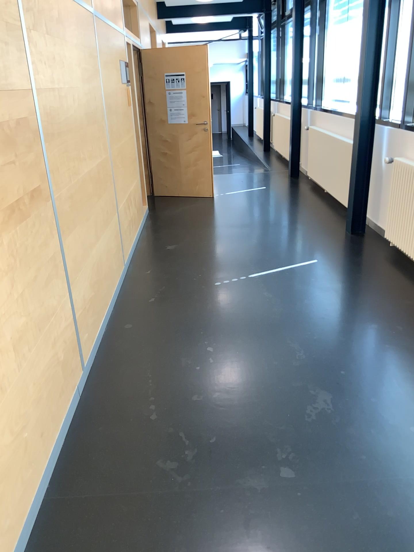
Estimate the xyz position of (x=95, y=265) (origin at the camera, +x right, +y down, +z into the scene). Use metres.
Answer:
(-0.73, -0.03, 2.98)

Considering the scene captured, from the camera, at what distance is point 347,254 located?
14.1 ft

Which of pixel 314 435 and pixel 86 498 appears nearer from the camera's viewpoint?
pixel 86 498

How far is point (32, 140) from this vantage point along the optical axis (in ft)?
6.34

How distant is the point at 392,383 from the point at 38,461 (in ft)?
5.86

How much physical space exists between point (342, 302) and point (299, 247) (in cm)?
121

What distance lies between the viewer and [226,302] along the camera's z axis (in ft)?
11.4

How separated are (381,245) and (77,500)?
3648 mm

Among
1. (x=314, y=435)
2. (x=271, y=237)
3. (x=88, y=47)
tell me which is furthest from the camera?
(x=271, y=237)

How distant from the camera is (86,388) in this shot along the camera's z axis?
2523 mm

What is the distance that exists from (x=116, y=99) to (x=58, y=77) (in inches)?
71.1

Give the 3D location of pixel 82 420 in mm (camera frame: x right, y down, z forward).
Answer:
(-622, 754, 2291)

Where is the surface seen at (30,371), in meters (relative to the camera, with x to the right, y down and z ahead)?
(-0.70, 0.40, 1.81)

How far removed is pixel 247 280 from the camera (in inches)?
151

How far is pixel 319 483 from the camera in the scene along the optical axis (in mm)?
1877

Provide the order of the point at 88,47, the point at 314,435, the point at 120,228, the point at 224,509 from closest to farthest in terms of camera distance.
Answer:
the point at 224,509
the point at 314,435
the point at 88,47
the point at 120,228

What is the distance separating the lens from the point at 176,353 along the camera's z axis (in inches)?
112

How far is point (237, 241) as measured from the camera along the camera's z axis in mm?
4750

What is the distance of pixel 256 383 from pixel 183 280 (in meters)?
1.55

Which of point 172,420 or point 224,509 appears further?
point 172,420

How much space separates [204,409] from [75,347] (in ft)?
2.48

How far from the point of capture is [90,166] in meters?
2.97

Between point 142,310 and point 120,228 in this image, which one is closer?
point 142,310
